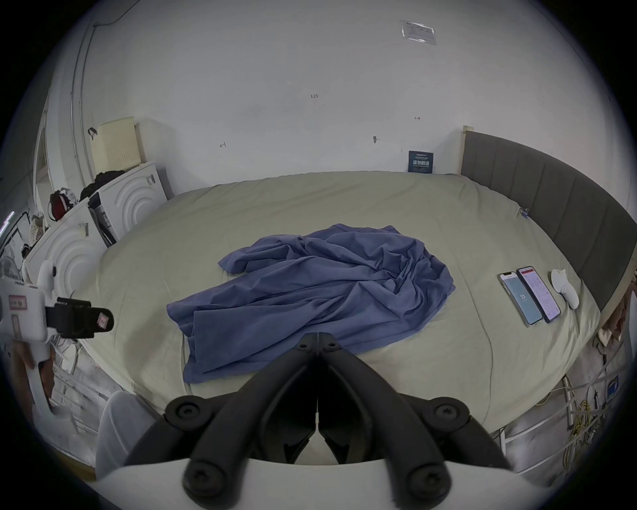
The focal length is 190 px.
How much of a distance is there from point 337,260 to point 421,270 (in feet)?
0.523

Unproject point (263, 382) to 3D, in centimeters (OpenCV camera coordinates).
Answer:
(-2.2, 5.0, 6.2)

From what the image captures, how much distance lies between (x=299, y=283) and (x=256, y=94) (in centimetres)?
120.9

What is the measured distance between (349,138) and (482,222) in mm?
874

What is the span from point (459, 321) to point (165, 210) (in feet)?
4.504

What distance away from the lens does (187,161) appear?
3.631 feet

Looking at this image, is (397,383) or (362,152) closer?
(397,383)

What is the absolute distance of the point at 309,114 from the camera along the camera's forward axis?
36.00 inches

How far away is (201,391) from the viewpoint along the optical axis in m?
0.189

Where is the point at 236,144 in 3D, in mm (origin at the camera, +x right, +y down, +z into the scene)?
(-553, -740, 1042)

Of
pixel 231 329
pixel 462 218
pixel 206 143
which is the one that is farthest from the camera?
pixel 206 143

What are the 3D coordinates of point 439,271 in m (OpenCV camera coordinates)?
(0.221, 0.030, 0.299)

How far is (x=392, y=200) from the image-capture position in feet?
1.968

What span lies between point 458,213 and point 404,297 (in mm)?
448

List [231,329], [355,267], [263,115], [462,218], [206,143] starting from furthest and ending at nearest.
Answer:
[206,143]
[263,115]
[462,218]
[355,267]
[231,329]

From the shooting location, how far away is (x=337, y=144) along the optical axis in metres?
1.019

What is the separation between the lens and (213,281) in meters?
0.370

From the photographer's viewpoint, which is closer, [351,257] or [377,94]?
[351,257]

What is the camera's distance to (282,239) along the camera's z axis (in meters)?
0.387

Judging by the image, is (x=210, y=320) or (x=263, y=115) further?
(x=263, y=115)

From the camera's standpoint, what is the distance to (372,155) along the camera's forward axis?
1.041 m

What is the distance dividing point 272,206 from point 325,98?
0.788 meters

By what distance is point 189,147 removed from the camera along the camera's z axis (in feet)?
3.419
